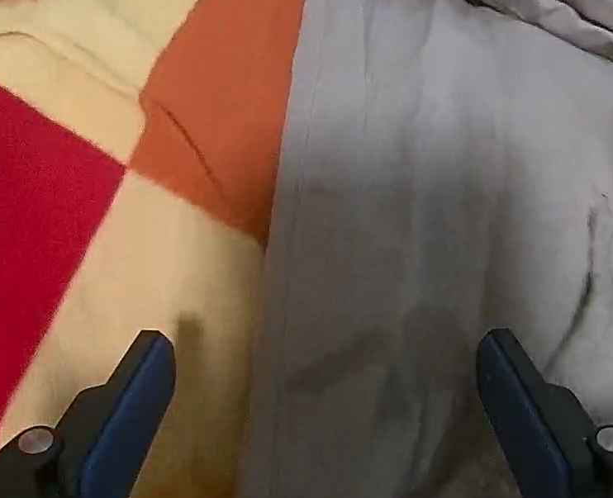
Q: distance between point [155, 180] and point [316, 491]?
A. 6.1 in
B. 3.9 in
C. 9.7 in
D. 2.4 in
B
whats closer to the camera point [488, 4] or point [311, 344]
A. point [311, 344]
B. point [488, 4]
A
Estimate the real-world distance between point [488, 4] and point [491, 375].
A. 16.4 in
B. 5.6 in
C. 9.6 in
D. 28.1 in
B
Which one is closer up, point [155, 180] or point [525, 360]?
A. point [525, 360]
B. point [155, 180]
A
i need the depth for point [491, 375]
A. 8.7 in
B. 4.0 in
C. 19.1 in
B
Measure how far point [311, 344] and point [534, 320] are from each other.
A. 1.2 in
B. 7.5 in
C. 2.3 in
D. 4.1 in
C
